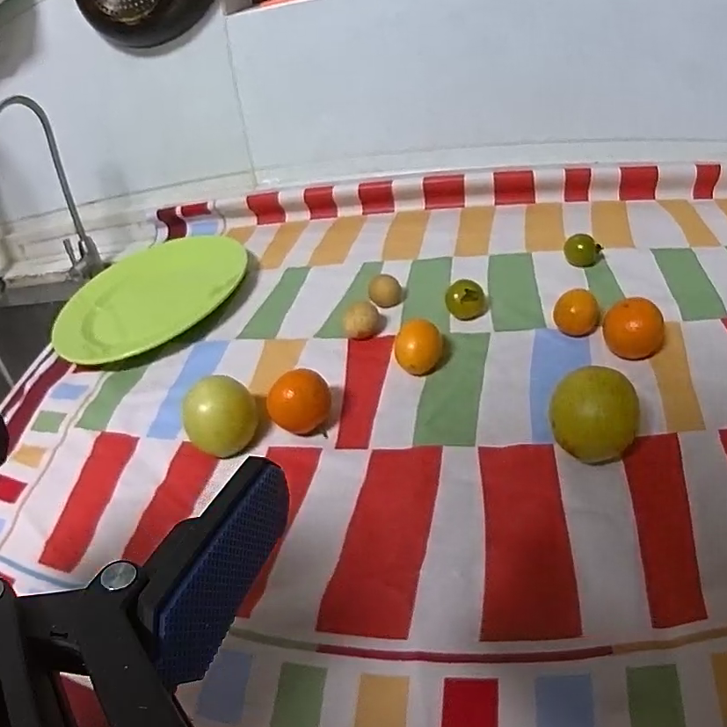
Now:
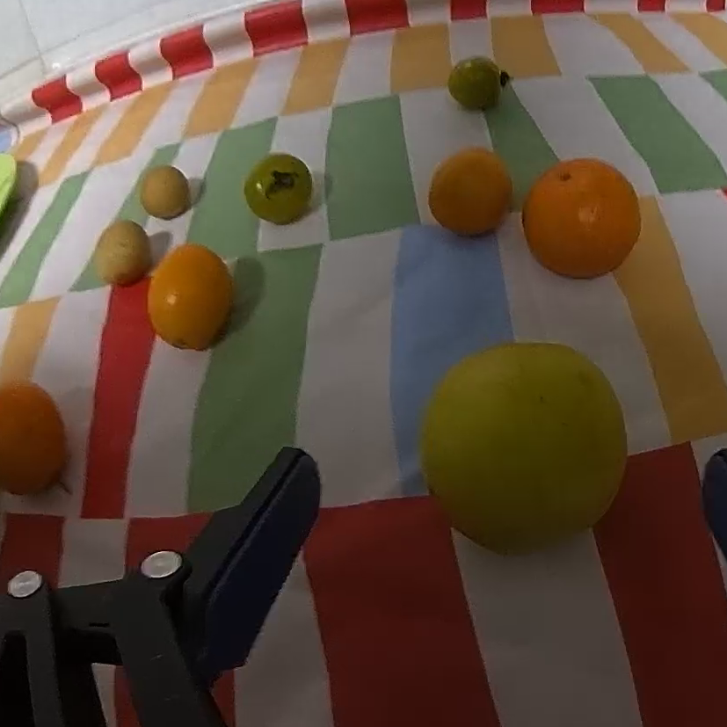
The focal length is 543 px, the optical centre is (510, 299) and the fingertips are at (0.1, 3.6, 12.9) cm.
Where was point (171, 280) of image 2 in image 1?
[411, 336]
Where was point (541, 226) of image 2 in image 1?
[611, 331]
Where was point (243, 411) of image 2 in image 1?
[447, 406]
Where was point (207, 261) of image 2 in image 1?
[431, 330]
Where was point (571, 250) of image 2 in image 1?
[625, 342]
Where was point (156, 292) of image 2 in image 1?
[400, 341]
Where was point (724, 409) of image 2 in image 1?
[698, 421]
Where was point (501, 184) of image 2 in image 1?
[594, 310]
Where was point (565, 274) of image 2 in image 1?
[623, 357]
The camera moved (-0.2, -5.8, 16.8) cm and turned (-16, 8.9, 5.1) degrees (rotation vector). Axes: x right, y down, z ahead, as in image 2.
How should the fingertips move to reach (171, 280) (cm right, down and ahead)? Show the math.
In image 1: (411, 336)
Lens distortion: too large to triangulate
Estimated depth ≈ 16.1 cm
Right of the camera ≈ -11.7 cm
Down from the camera ≈ -0.6 cm
From the fingertips = (right, down, depth) - fingertips = (-11.7, -0.6, 16.1) - (0.1, 3.6, 12.9) = (-11.8, -4.2, 3.2) cm
Between the fingers? no
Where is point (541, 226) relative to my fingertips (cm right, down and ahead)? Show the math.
In image 1: (611, 331)
Lens distortion: small
With the camera's turn undone = (611, 331) rotated by (16, -8.9, -5.1) degrees = (522, 172)
Disparity in y = 172 - 226 = -54 px
Pixels from centre = 172 - 299 = -127 px
Depth = (focal length · move down - pixels from centre · move ahead) / disparity = (543 · (-5.8) - (-127) · 16.8) / (-54) = (-3149.4 - (-2133.6)) / (-54) = -1015.8 / (-54) = 18.8 cm
Right of the camera = (x - centre x) · depth / focal length = (541 - 510) · 18.8 / 543 = 1.1 cm
Down from the camera = (y - centre y) · depth / focal length = (226 - 299) · 18.8 / 543 = -2.5 cm
From the fingertips = (right, down, depth) - fingertips = (1.1, -2.5, 18.8) - (0.1, 3.6, 12.9) = (1.0, -6.1, 5.9) cm
Between the fingers? no
